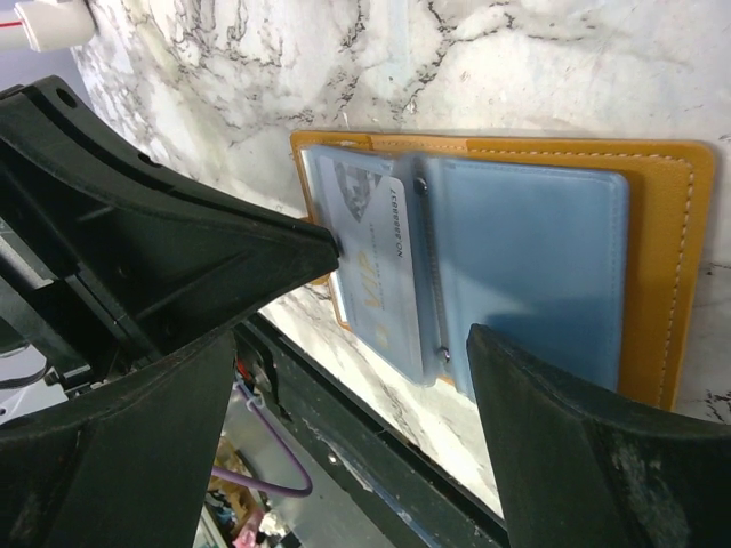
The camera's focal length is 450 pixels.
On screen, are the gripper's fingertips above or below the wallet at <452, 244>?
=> below
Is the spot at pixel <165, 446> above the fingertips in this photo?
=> no
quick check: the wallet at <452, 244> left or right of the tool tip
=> right
